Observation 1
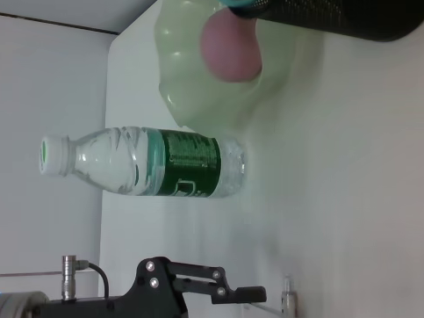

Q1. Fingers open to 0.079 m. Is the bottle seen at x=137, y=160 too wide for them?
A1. no

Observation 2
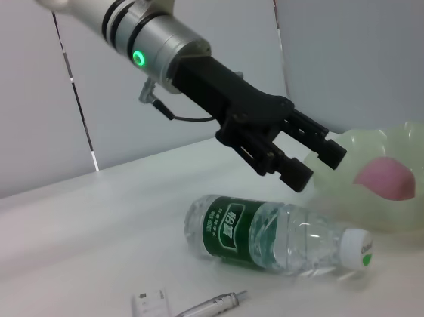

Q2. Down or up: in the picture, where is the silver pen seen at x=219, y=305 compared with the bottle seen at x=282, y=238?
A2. down

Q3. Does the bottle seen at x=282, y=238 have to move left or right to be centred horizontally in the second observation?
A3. left

